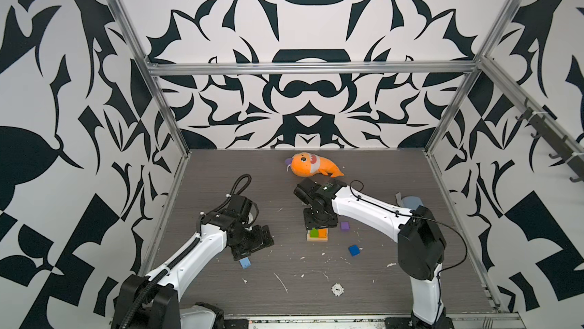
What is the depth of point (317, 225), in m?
0.799
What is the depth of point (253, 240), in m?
0.754
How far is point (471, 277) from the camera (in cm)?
87.6
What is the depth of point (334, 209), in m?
0.641
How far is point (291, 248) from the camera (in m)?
0.925
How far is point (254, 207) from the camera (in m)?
0.729
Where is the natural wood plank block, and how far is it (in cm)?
(309, 238), 93.5 cm
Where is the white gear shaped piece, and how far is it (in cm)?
(337, 289), 83.1 cm
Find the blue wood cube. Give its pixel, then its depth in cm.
(354, 250), 92.0 cm
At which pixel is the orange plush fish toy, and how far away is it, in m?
(305, 167), 1.065 m
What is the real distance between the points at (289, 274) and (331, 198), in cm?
38.1
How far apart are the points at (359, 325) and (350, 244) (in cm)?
25.9
